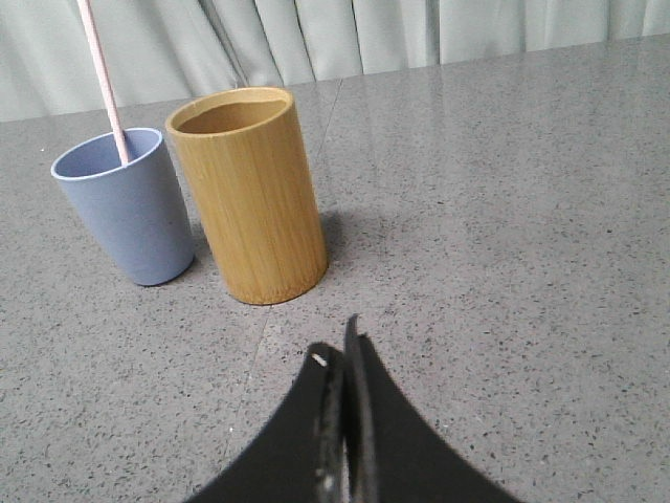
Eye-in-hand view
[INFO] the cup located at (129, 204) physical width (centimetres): 7
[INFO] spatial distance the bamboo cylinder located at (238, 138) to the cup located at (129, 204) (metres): 0.11
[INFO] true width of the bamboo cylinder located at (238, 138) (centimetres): 8
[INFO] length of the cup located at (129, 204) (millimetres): 120
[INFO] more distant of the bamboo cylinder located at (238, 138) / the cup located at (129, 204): cup
